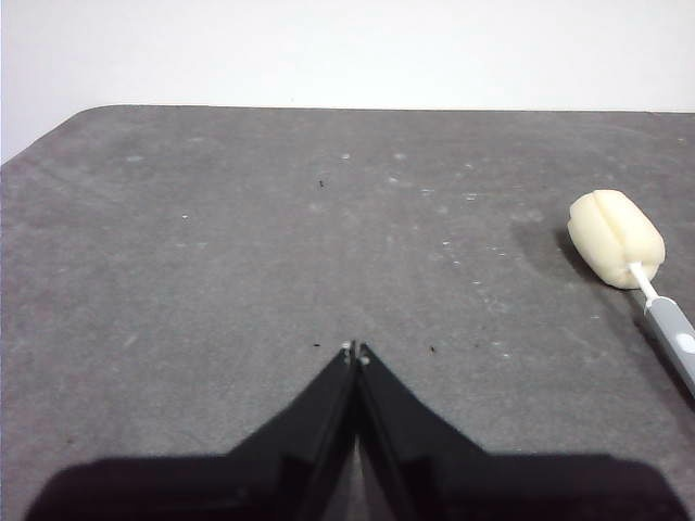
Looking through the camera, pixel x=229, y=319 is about 327 mm away.
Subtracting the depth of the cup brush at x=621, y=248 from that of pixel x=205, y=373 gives -65 mm.
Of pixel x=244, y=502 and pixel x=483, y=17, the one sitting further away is pixel x=483, y=17.
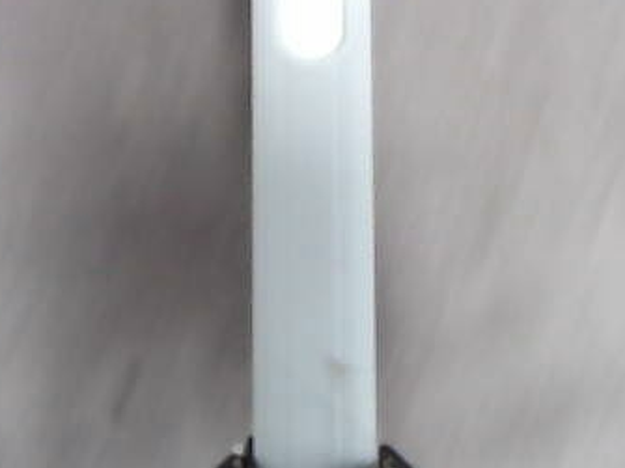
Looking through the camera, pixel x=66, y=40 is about 249 mm away.
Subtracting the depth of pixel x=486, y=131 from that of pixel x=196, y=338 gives -34 mm.
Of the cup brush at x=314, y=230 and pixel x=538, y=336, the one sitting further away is pixel x=538, y=336.
